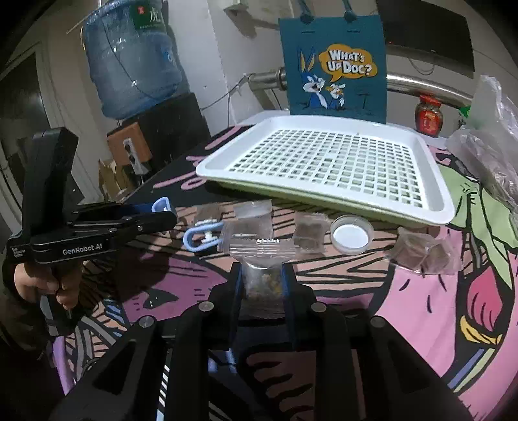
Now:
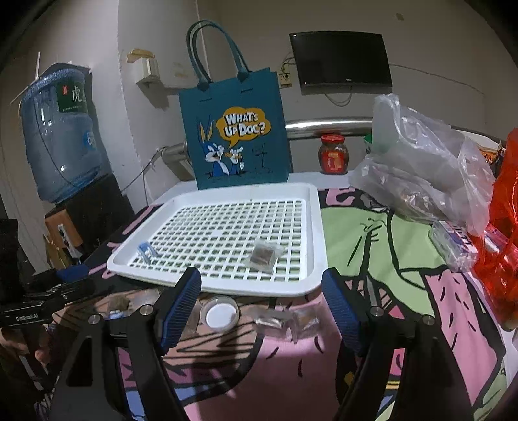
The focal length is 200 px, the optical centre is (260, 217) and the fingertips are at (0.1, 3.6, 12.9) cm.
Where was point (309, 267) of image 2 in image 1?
[433, 205]
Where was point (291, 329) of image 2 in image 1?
[423, 261]
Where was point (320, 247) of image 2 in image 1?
[444, 188]
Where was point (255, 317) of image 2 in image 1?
[404, 237]
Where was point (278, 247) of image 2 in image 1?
[399, 181]
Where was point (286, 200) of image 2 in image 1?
[393, 143]
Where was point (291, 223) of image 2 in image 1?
[404, 163]
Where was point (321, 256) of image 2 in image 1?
[447, 195]
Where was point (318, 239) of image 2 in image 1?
[441, 181]
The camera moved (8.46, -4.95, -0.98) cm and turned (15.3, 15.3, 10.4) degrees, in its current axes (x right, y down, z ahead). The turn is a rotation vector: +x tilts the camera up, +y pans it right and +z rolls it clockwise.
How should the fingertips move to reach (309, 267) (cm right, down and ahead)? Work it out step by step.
In image 1: (433, 205)
Lens distortion: too large to triangulate
Depth ≈ 21.3 cm
Right of the camera ≈ 5.5 cm
Down from the camera ≈ 5.7 cm
Offset = (right, down, depth) - fingertips = (5.5, 5.7, 21.3) - (0.1, 3.6, 12.9) = (5.4, 2.1, 8.4) cm
Between the fingers? no
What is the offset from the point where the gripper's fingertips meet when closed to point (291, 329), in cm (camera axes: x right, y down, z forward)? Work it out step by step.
In image 1: (423, 261)
Lens distortion: too large to triangulate
Depth ≈ 15.9 cm
Right of the camera ≈ 2.8 cm
Down from the camera ≈ 10.2 cm
Offset = (right, down, depth) - fingertips = (2.8, 10.2, 15.9) - (0.1, 3.6, 12.9) = (2.7, 6.6, 3.0) cm
Between the fingers? no
